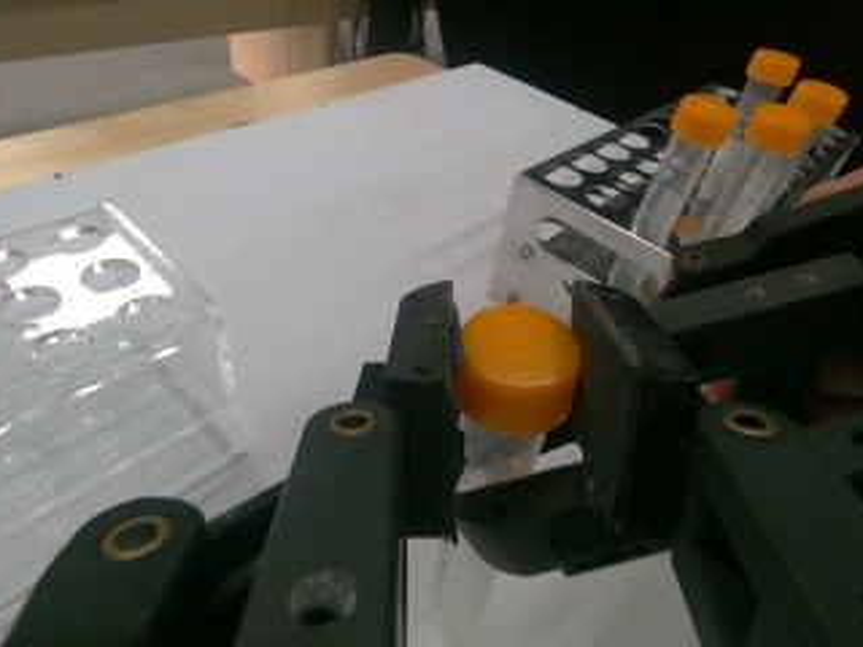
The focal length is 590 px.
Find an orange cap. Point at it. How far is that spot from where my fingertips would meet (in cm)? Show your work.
Where the fingertips would meet: pixel (504, 334), depth: about 11.2 cm
Orange cap: pixel (519, 376), depth: about 9.1 cm
Forward = object depth - fingertip depth = 9.1 - 11.2 = -2.1 cm
Right of the fingertips: about 0.0 cm
Down from the fingertips: about 0.6 cm
Distance = sqrt(forward^2 + right^2 + down^2) = sqrt((-2.1)^2 + 0.0^2 + 0.6^2) = 2.2 cm
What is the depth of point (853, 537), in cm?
5.2
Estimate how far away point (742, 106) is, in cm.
28.9
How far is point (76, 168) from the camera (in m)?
0.388
